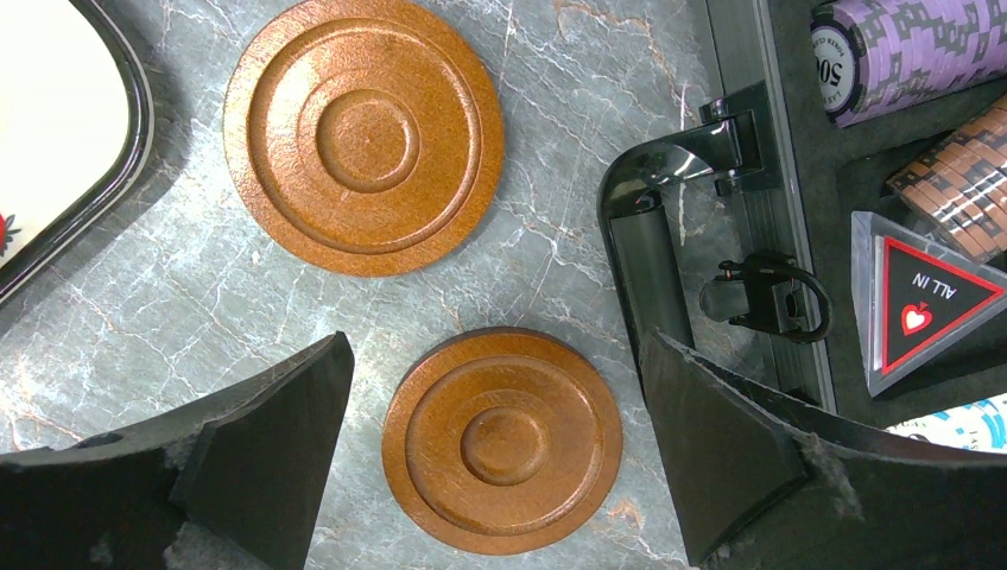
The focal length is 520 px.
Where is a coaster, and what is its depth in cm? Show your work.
Pixel: (501, 445)
Edges: (382, 441), (621, 441)
Span in pixels = 621 - 382 = 239 px
Real span ≈ 10.8 cm
Distance from the camera = focal length × real span / span in pixels = 520 × 10.8 / 239 = 23.5 cm
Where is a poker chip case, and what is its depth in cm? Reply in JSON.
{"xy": [837, 160], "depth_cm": 17.4}
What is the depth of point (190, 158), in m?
0.21
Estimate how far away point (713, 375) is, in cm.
10.6
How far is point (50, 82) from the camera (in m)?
0.20
